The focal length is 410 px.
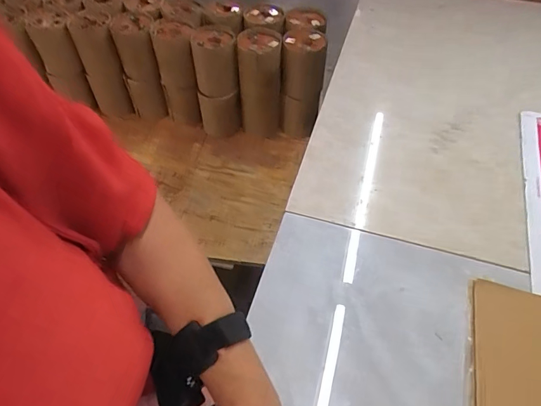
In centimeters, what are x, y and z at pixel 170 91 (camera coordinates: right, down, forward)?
(-21.9, -24.5, 89.6)

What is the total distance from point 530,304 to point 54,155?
17.18 inches

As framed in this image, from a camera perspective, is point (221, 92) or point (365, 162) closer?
point (365, 162)

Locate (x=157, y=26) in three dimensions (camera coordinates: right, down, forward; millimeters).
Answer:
(-225, -352, 815)

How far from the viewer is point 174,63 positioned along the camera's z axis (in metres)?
0.83

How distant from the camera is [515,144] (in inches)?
21.51

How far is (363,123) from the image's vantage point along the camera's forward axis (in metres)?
0.57

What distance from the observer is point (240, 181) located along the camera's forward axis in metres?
0.86

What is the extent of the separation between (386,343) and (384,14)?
57.8 centimetres

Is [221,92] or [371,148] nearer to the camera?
[371,148]

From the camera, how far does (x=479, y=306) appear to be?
0.40m

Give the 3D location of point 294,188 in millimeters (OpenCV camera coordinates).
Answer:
(29, -17, 493)

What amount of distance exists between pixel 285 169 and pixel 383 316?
503mm

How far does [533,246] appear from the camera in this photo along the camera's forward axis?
1.475ft

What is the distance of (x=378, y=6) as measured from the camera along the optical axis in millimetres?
745

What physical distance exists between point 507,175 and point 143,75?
2.319ft

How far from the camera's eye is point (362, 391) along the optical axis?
0.36 metres

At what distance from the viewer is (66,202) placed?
0.26 metres

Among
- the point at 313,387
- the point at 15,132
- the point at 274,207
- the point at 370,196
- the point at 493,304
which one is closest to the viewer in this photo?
the point at 15,132

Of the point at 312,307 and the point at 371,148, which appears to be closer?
the point at 312,307

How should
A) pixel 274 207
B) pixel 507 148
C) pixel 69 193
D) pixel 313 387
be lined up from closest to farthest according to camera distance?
pixel 69 193
pixel 313 387
pixel 507 148
pixel 274 207

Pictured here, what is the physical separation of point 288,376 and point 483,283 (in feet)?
0.72

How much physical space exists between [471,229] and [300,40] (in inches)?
20.09
